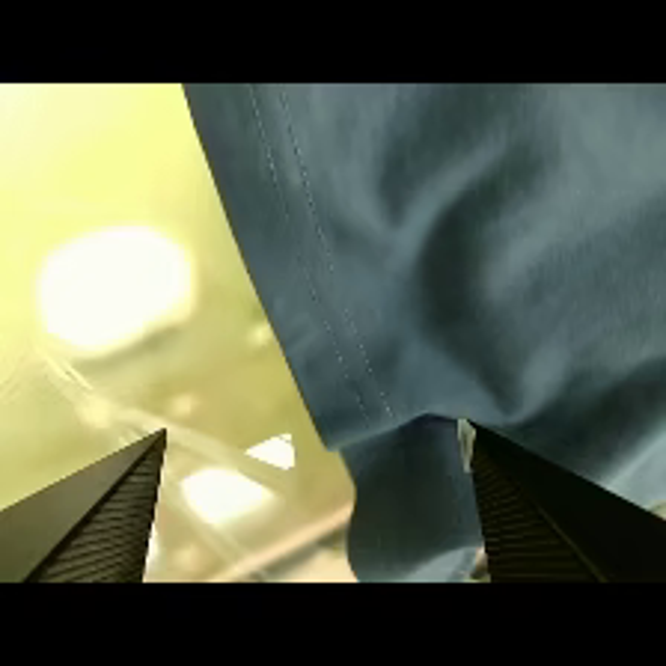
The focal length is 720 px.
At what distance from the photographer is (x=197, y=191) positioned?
0.513 ft

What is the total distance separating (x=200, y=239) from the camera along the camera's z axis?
16.1cm

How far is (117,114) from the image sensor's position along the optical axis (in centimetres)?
14.0

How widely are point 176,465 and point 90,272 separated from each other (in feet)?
0.19

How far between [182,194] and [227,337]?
0.125ft

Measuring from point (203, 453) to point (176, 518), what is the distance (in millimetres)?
20

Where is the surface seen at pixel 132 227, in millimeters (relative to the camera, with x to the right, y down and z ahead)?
(-38, -25, 151)

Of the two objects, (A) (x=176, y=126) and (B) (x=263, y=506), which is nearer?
(A) (x=176, y=126)

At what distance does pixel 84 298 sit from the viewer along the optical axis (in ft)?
0.49

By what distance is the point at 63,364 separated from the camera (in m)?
0.15

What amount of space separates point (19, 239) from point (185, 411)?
6.0 centimetres

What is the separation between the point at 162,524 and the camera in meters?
0.19

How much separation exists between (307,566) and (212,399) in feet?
0.26

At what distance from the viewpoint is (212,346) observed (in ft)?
0.57

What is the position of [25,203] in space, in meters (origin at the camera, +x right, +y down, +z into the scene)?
(-0.055, -0.027, 0.137)

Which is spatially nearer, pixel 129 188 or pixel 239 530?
pixel 129 188

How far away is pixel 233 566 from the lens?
20.9 cm

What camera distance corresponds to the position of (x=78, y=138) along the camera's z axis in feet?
0.45

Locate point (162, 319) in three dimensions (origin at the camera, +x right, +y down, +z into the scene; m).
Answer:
(-0.034, -0.006, 0.164)

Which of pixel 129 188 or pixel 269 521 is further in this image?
pixel 269 521

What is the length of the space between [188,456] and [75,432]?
0.105ft
